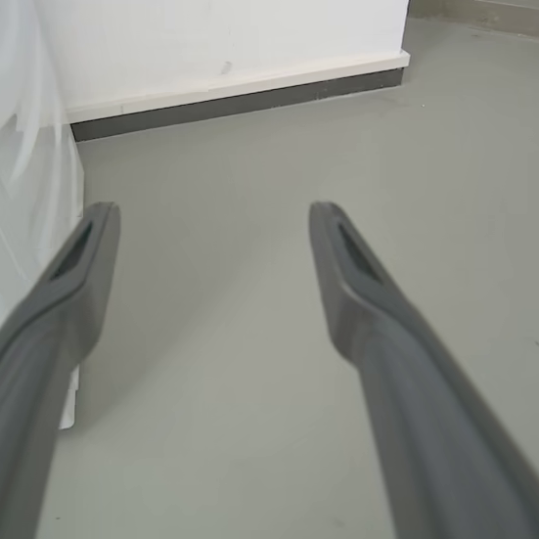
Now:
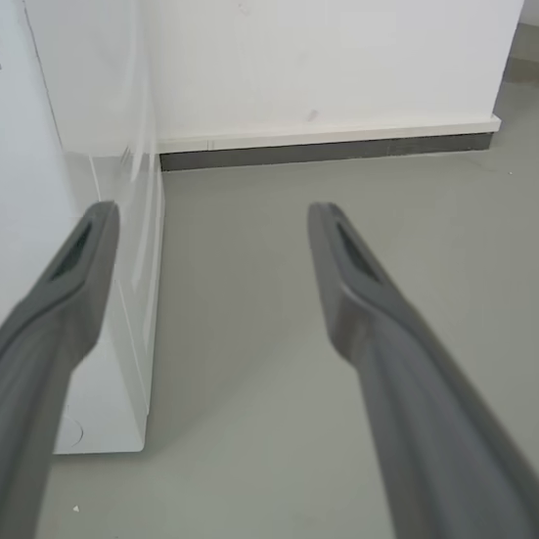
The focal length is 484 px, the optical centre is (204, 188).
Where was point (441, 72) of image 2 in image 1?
[348, 11]
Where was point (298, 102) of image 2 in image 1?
[210, 54]
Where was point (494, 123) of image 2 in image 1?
[404, 58]
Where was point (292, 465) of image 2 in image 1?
[230, 417]
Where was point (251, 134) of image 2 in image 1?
[166, 93]
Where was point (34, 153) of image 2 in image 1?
out of view
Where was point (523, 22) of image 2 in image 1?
out of view
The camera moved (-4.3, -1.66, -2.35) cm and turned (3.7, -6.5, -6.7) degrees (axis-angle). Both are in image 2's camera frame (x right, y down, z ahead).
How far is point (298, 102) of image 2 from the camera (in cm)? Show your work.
Match in image 1: (210, 54)
Lens distortion: small
With the camera's turn undone = (210, 54) rotated by (-3.7, 6.5, 6.7) degrees = (278, 91)
Disparity in x = 278 - 298 = -20 px
Pixels from centre = 278 - 204 = 74 px
Depth = (focal length * move right - pixels from centre * move ahead) / disparity = (484 * (-4.3) - 74 * (-2.35)) / (-20) = (-2081.2 - (-173.9)) / (-20) = -1907.3 / (-20) = 95.4 cm
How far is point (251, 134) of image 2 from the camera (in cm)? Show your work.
Match in image 1: (166, 93)
Lens distortion: small
With the camera's turn undone = (166, 93) rotated by (-3.7, 6.5, 6.7) degrees = (230, 125)
Disparity in x = 230 - 251 = -21 px
Pixels from centre = 230 - 204 = 26 px
Depth = (focal length * move right - pixels from centre * move ahead) / disparity = (484 * (-4.3) - 26 * (-2.35)) / (-21) = (-2081.2 - (-61.1)) / (-21) = -2020.1 / (-21) = 96.2 cm
